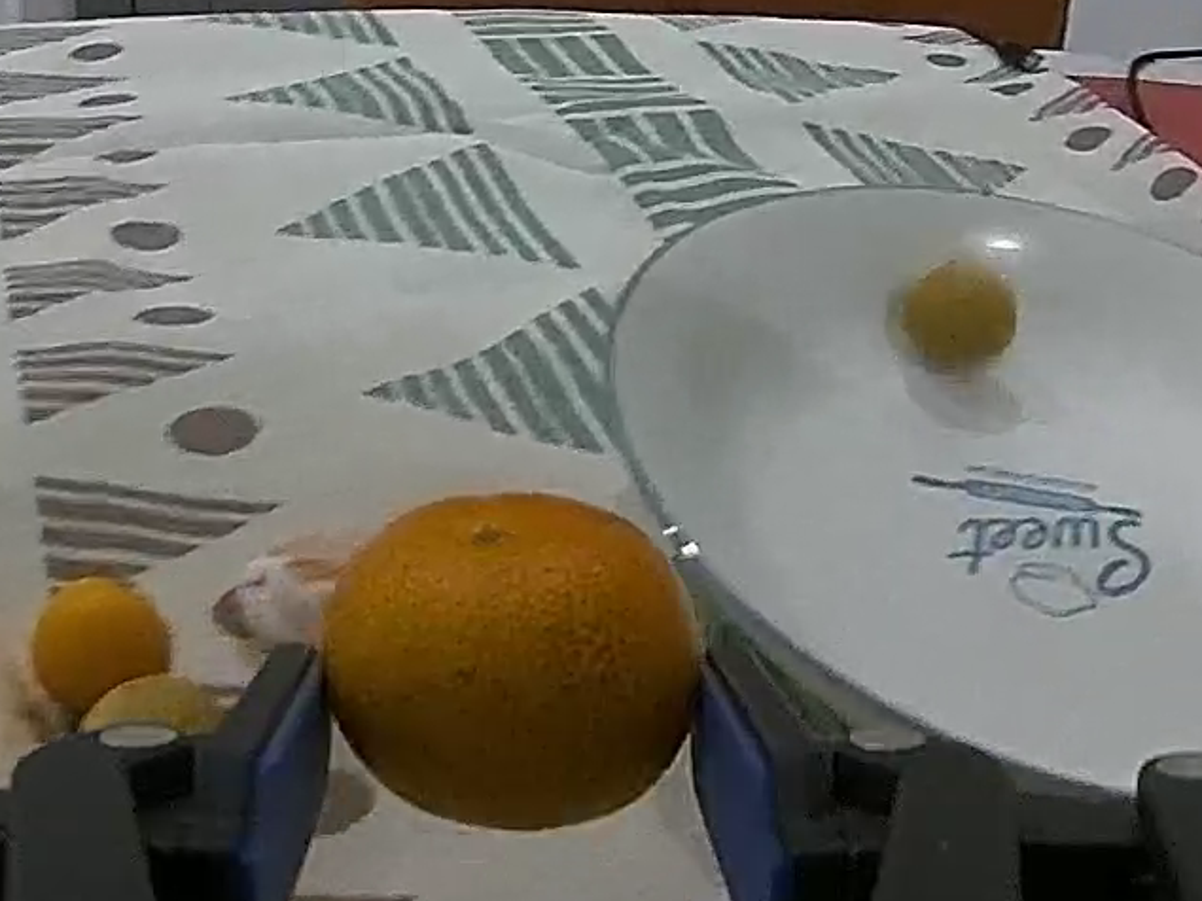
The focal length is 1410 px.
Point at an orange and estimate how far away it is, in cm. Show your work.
Position in the image: (506, 646)
Opposite edges: (324, 661), (697, 661)
Apparent span = 697 - 324 = 373 px
Real span ~ 3.8 cm
Distance = focal length * real span / apparent span = 1410 * 3.8 / 373 = 14.4 cm
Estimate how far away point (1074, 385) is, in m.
0.333
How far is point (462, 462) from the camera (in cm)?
29.3
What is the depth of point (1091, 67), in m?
0.601
